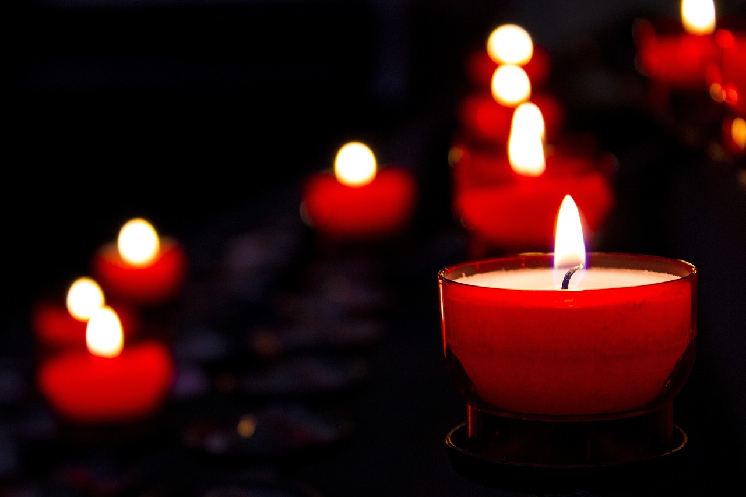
Estimate the physical length of the metal candle base seen at (x=564, y=451) from the picture. (Unit: metres)
Answer: It comes to about 0.057 meters.
Does the background candle seen at (x=107, y=376) stretch wider than 0.085 meters? True or false?
Answer: False.
Let me know the length of the round holder plate seen at (x=557, y=473). (Unit: metres)
Answer: close to 0.054 meters
Width across the blurred red candle seen at (x=528, y=190), please. (Unit: metres)
Answer: Probably around 0.055 meters.
Can you tell how far the blurred red candle seen at (x=528, y=190) is from the camera (metres)?
Answer: Approximately 0.502 meters.
How wide is the lit candle seen at (x=570, y=346), so I know how far to open the claw (metres)?
Answer: Probably around 0.060 meters.
